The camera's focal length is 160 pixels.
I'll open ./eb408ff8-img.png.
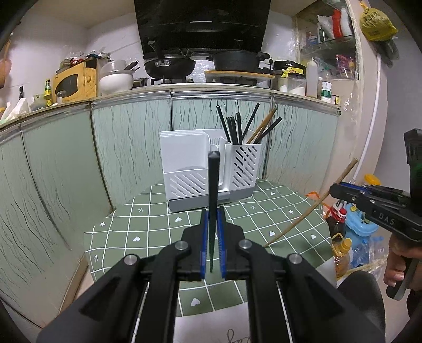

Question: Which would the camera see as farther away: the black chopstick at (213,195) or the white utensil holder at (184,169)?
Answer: white utensil holder

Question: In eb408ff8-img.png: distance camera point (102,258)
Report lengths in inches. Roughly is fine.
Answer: 9

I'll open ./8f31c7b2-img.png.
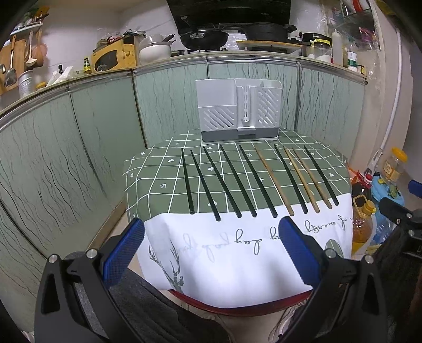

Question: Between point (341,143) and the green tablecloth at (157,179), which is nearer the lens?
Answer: green tablecloth at (157,179)

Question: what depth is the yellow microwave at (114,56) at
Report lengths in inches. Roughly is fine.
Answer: 31

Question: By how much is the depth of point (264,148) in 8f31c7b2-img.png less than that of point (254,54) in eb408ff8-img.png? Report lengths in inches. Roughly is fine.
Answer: 12

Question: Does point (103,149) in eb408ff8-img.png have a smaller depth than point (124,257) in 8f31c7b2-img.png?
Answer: no

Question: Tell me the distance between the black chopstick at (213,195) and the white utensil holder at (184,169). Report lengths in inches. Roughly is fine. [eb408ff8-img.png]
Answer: 11

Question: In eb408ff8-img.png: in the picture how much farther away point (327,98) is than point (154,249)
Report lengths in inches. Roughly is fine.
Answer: 15

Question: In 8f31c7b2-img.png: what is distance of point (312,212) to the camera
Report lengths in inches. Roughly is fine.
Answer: 9

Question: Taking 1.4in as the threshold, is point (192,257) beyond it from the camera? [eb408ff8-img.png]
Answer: yes

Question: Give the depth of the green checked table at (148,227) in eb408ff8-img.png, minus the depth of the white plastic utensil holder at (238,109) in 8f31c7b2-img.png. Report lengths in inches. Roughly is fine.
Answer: -3

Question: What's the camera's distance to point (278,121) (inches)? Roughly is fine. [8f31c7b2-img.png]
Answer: 17

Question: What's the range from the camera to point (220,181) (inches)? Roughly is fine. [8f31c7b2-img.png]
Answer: 12

